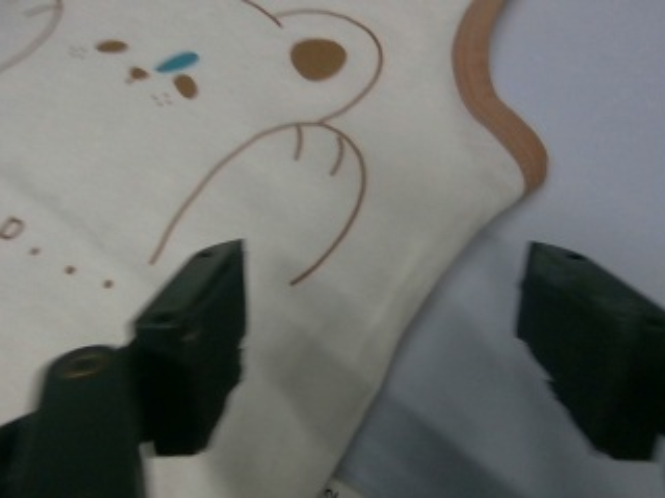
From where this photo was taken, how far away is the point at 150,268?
13.2 cm.
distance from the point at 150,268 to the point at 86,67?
9.7 cm.
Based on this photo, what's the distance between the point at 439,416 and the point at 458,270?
3.8 cm.
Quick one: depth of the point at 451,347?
11.4 cm.
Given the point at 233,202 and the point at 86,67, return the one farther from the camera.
The point at 86,67.
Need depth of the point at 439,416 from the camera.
10.7 cm.
